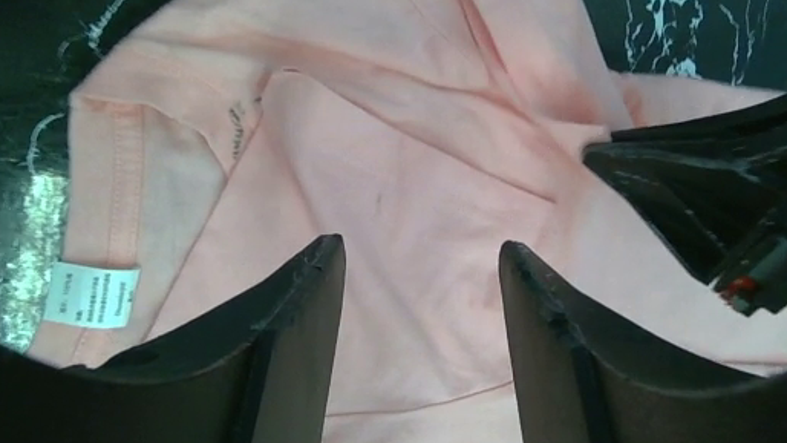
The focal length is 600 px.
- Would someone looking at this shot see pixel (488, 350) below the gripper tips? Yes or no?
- yes
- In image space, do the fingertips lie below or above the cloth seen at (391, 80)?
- below
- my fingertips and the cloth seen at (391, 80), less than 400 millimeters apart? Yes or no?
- yes
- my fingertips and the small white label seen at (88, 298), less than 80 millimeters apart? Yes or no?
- no
